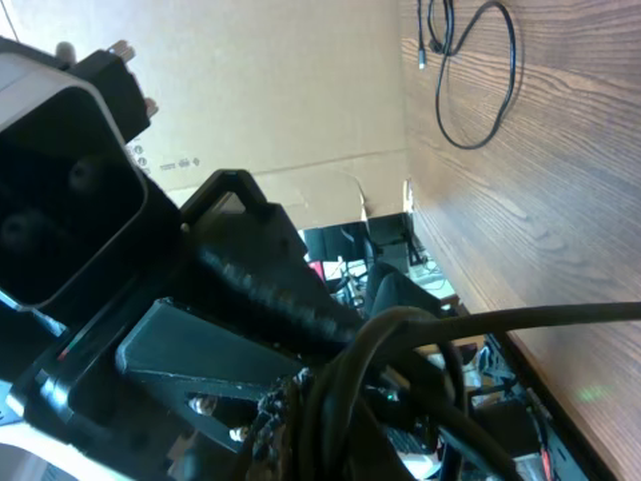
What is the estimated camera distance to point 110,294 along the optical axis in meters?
0.132

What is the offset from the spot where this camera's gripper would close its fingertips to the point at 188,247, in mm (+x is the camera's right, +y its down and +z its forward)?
(-43, -32, 40)

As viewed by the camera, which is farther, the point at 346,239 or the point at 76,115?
the point at 346,239

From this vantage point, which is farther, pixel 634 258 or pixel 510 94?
pixel 510 94

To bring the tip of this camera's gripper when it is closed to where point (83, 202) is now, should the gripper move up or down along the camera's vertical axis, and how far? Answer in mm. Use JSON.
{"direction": "up", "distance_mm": 43}

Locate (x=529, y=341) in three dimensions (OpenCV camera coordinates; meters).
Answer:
(0.264, 0.127, 0.541)

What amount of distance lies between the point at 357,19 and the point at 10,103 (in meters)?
0.814

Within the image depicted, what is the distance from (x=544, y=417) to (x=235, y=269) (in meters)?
0.506

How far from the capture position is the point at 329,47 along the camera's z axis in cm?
80.6

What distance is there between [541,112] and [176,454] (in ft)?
1.411

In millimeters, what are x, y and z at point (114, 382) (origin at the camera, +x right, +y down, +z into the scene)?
(-55, 38, 116)

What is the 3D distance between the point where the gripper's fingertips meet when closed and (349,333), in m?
0.018

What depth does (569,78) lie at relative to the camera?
36.8cm

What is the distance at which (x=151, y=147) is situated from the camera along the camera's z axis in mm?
840

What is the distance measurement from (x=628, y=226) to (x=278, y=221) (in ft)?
1.015

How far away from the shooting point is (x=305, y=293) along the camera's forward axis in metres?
0.116

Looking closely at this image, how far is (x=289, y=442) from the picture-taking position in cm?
6.4

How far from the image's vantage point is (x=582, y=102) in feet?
1.174

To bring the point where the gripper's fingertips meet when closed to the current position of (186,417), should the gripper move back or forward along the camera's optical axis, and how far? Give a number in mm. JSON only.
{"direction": "forward", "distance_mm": 35}

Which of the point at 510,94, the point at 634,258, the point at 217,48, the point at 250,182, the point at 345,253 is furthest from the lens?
the point at 345,253

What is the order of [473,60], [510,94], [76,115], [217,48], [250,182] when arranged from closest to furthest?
[76,115]
[250,182]
[510,94]
[473,60]
[217,48]

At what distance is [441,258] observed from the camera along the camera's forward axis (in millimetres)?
831

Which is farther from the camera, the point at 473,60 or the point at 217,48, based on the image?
the point at 217,48

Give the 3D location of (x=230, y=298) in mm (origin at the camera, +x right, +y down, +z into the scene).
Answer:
(-26, 17, 128)

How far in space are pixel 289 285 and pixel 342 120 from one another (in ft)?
2.610

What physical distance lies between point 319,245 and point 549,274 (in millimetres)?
2767

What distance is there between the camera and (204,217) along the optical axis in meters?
0.150
